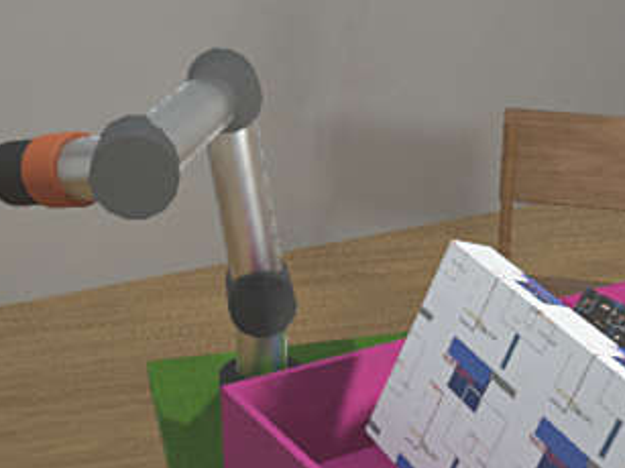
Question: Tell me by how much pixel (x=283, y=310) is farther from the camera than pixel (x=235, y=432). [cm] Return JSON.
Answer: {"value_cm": 16.9}

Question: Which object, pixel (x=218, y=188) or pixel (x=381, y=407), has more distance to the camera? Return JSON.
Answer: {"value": "pixel (x=218, y=188)"}

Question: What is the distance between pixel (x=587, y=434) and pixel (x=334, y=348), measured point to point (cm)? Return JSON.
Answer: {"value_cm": 62.2}

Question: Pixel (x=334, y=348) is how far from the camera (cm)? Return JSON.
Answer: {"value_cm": 136.8}

